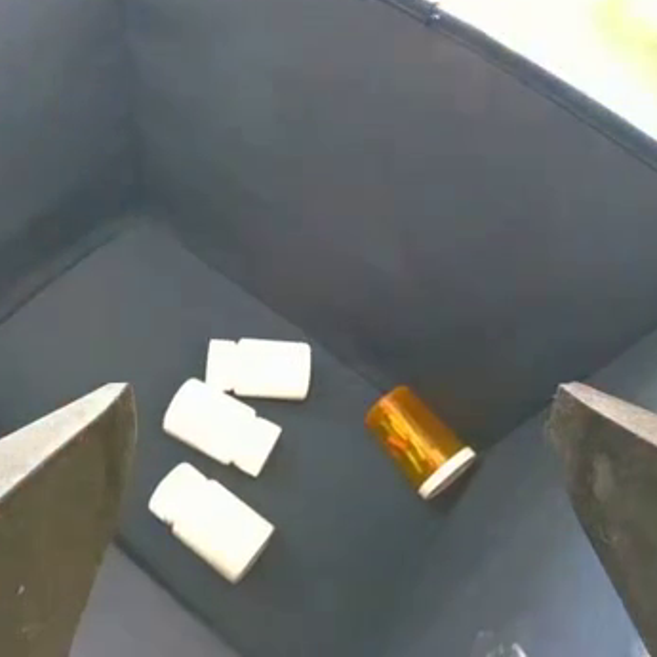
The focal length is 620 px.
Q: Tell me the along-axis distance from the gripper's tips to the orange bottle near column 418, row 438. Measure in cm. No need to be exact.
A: About 26 centimetres, forward only.
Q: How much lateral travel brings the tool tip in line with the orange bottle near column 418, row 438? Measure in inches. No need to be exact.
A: Just about 3 inches right.
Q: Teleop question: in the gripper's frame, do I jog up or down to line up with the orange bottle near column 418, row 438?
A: It's down in the gripper's frame.
